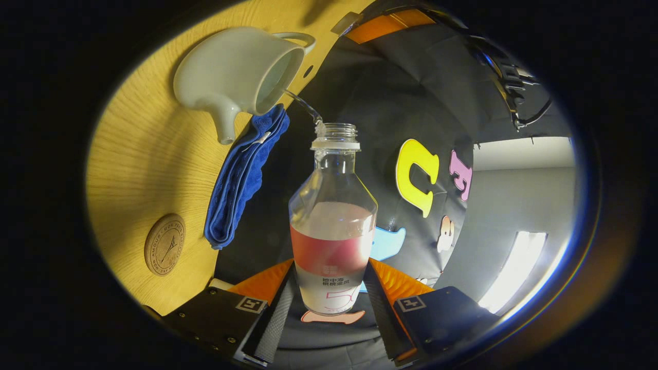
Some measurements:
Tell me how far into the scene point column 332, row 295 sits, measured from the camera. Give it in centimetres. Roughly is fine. 10 centimetres
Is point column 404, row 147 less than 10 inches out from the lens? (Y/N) N
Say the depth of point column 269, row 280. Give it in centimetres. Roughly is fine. 9 centimetres
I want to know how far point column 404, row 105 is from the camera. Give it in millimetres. 546 millimetres
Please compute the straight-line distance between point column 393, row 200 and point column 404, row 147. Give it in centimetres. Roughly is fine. 24 centimetres
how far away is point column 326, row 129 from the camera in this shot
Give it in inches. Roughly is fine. 4 inches
